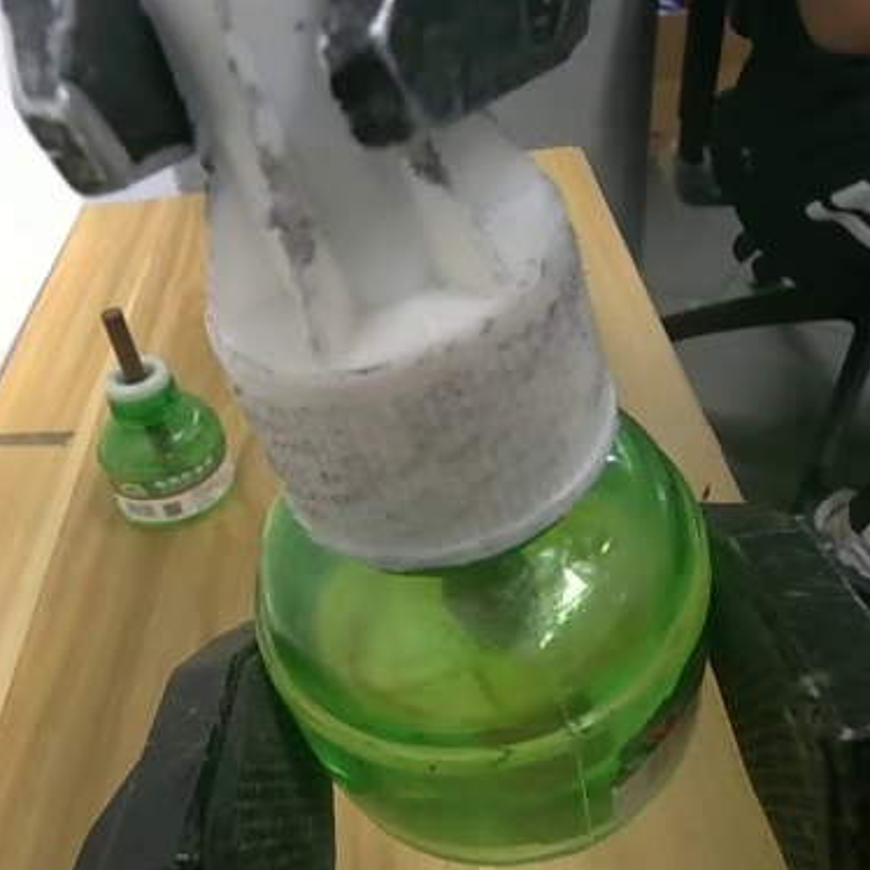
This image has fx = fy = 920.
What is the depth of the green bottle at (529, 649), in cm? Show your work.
Actual span ~ 3.7 cm
Edge pixels: (291, 710), (706, 605)
Span in pixels = sqrt((706 - 291)**2 + (710 - 605)**2) = 428 px
Depth = focal length * actual span / span in pixels = 920 * 3.7 / 428 = 8.0 cm
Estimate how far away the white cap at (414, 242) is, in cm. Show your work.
Actual span ~ 2.4 cm
Edge pixels: (209, 297), (558, 204)
Span in pixels = sqrt((558 - 209)**2 + (297 - 204)**2) = 361 px
Depth = focal length * actual span / span in pixels = 920 * 2.4 / 361 = 6.1 cm
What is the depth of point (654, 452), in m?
0.086
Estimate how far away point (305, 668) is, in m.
0.079
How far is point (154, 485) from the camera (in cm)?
31.3
